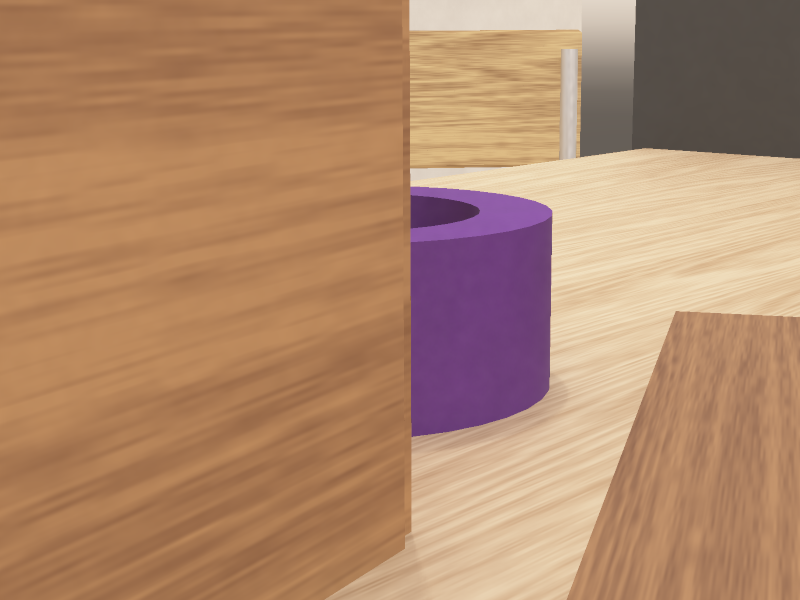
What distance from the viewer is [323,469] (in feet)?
0.801

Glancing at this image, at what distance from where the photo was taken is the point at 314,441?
0.241 m

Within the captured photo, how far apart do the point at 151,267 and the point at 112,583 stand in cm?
4.5

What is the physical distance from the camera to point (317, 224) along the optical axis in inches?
9.26

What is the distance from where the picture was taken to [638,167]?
3.049ft

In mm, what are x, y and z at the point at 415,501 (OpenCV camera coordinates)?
(3, 43, 298)

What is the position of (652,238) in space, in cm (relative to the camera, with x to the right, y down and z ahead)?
(11.5, -2.8, 64.0)

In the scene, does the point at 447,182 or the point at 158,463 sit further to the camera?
the point at 447,182

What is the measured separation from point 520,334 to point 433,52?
1.929 metres

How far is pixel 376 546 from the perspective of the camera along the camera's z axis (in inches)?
10.34

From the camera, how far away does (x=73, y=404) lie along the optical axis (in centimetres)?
18.9

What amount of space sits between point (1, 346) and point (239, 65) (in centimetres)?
6.0

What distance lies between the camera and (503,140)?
2.282 m

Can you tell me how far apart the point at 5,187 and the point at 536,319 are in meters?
0.211

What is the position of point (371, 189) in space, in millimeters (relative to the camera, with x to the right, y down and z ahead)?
(-5, -20, 249)

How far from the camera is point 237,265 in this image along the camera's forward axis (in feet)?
0.713

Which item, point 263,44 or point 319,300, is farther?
point 319,300

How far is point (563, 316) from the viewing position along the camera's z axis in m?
0.478

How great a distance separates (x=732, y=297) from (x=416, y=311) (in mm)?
206

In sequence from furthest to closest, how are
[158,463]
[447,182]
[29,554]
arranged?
[447,182], [158,463], [29,554]

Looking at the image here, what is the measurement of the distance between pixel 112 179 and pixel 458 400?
0.558ft

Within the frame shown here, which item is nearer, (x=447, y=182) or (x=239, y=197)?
(x=239, y=197)

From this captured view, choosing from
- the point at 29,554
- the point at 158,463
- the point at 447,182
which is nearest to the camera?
the point at 29,554
